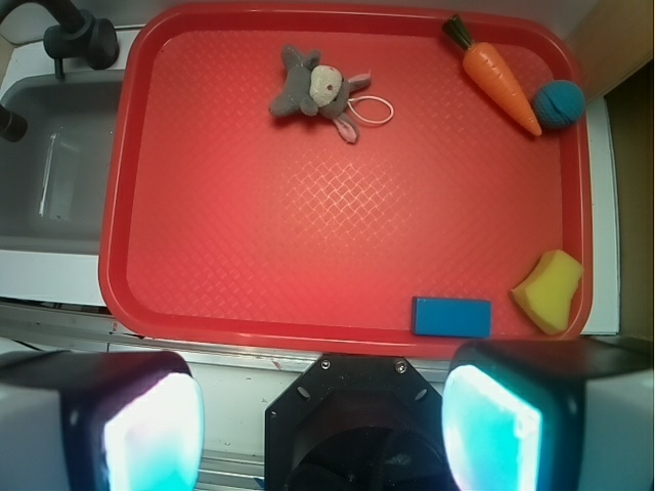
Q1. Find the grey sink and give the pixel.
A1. <51, 174>

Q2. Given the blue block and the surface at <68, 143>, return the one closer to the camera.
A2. The blue block.

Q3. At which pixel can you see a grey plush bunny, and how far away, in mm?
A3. <317, 90>, 272 mm

